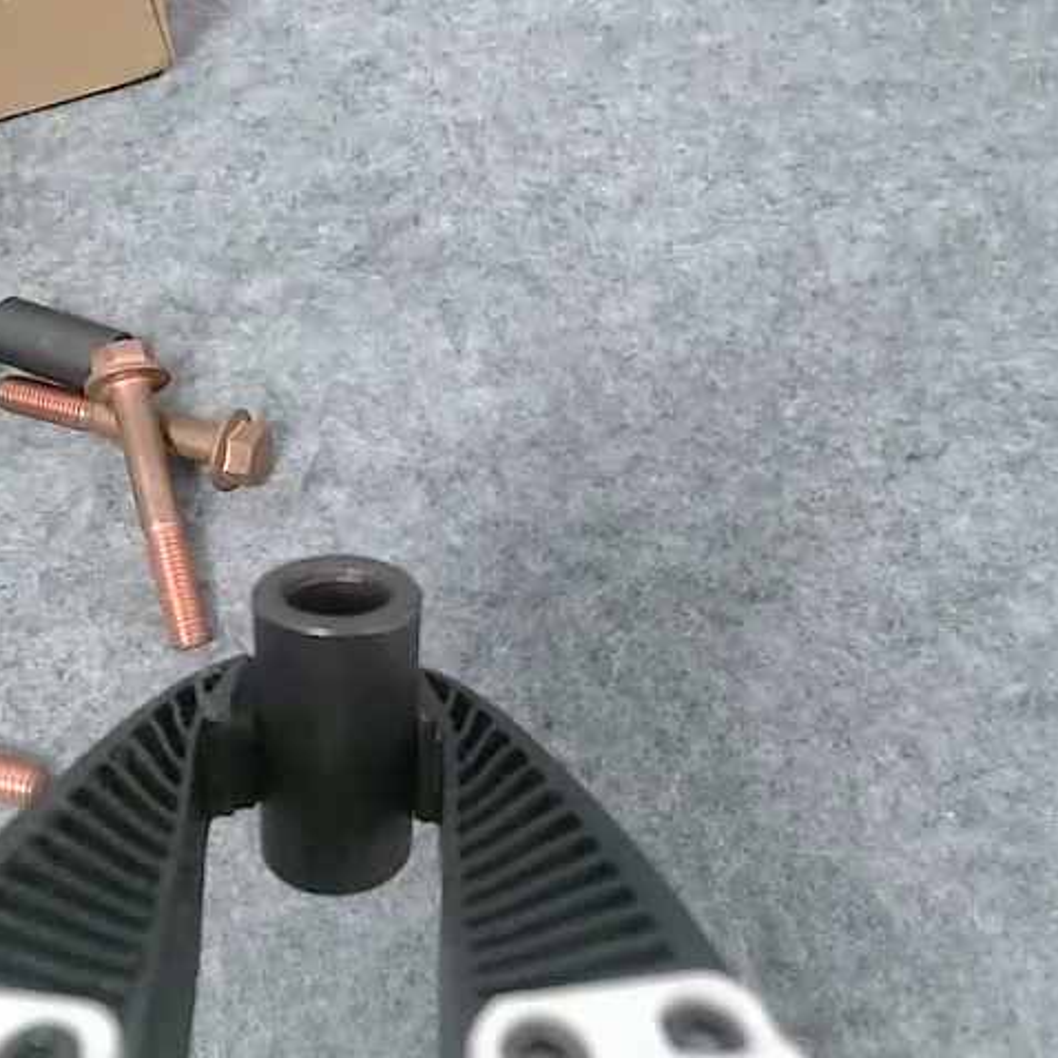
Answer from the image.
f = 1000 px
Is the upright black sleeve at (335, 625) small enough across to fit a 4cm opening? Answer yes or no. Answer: Yes
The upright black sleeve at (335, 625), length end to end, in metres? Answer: 0.043
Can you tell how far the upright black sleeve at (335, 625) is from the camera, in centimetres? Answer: 11.5
